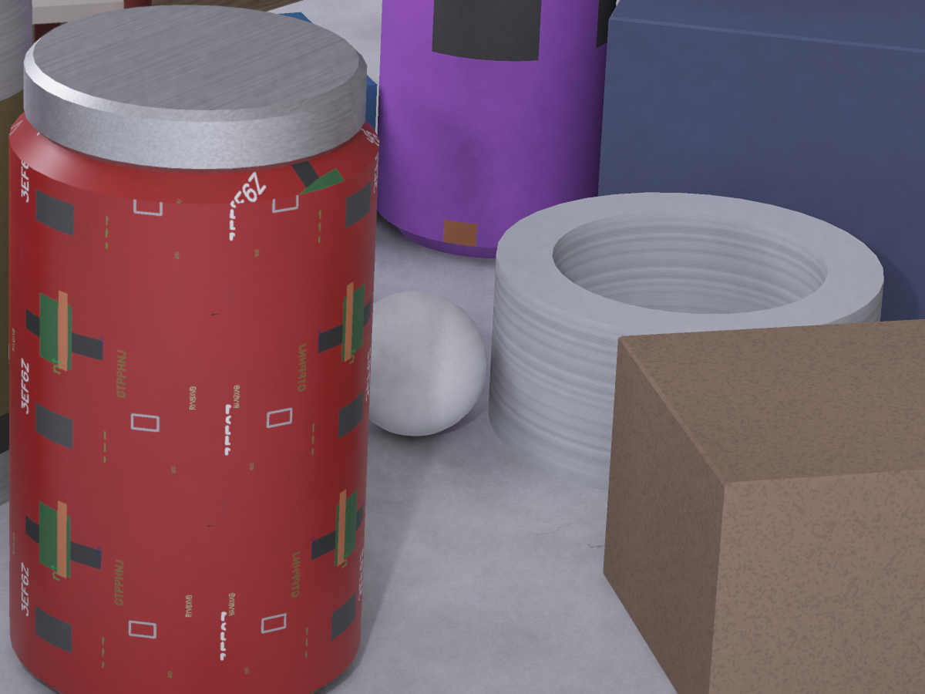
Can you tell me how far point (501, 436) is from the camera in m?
1.079

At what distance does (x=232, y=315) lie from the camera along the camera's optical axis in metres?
0.876

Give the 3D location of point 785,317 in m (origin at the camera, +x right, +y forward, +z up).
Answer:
(0.086, 1.044, 0.008)

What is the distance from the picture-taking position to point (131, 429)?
2.908 feet

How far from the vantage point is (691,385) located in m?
0.951

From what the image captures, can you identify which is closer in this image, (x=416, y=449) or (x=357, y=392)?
(x=357, y=392)

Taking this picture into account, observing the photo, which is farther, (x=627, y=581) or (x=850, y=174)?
(x=850, y=174)

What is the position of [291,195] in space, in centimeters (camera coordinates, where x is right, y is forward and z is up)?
(-3.8, 87.1, 3.4)

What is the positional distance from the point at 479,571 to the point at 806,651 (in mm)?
113

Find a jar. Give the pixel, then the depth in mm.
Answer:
[190, 352], 878 mm

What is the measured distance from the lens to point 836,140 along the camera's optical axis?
112.8cm

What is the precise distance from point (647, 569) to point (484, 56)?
0.256m

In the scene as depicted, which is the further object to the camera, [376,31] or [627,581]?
[376,31]

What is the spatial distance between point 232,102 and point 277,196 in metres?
0.023

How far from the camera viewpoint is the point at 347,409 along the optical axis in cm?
90.8

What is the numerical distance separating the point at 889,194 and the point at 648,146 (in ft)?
0.234

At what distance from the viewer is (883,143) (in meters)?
1.126

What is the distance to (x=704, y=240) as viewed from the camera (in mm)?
1117
